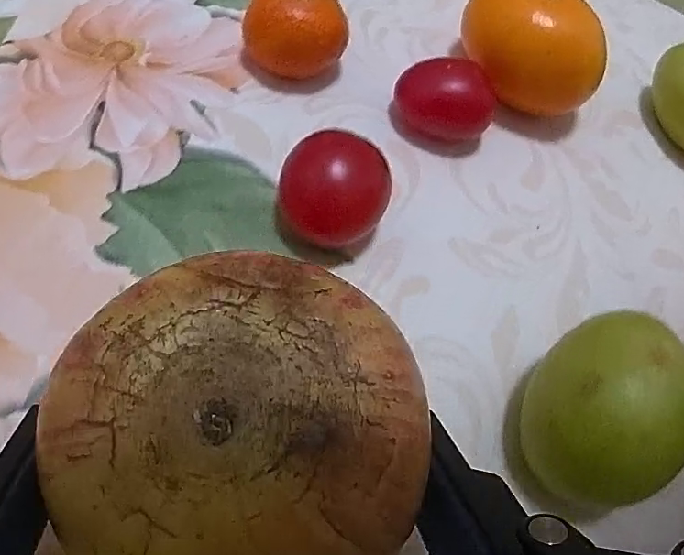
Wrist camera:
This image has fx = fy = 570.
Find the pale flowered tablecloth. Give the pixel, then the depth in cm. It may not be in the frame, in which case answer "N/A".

(x=92, y=74), 17.2 centimetres

